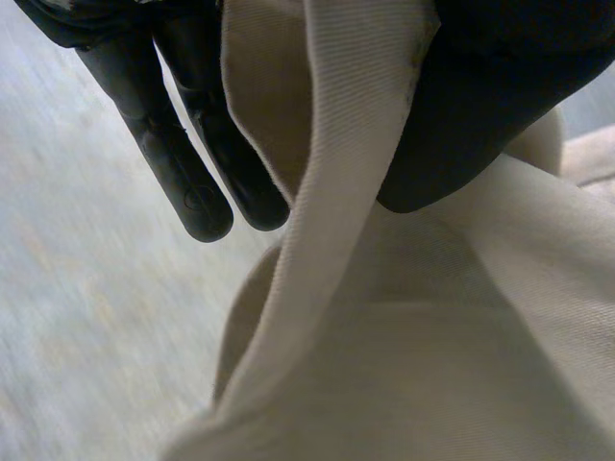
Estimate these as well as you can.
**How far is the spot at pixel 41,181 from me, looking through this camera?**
0.668 m.

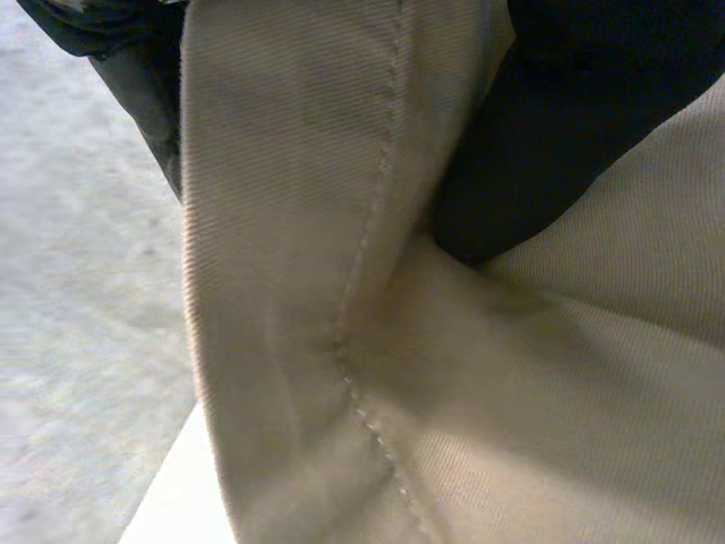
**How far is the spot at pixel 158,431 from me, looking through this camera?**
0.549 m.

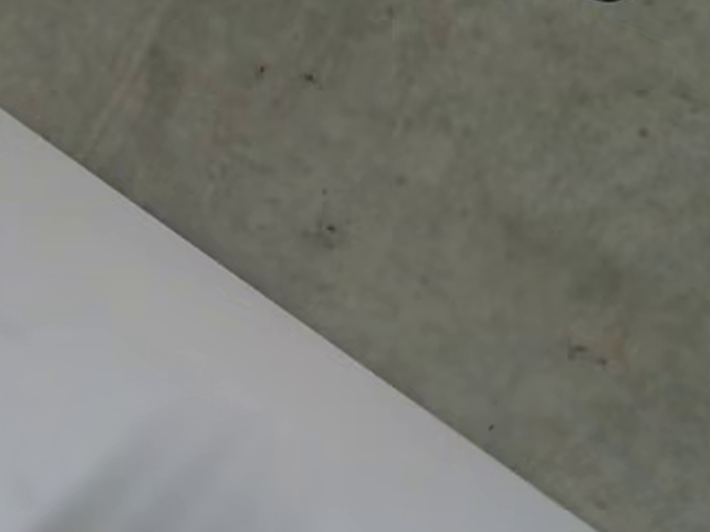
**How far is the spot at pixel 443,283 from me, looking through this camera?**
0.676 m.

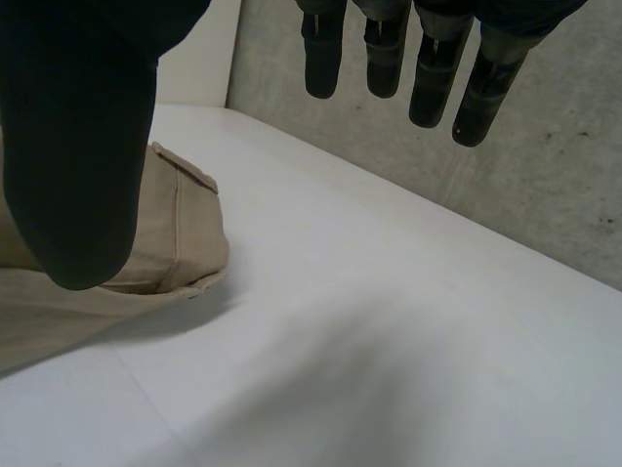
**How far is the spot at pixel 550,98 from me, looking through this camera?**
0.516 m.

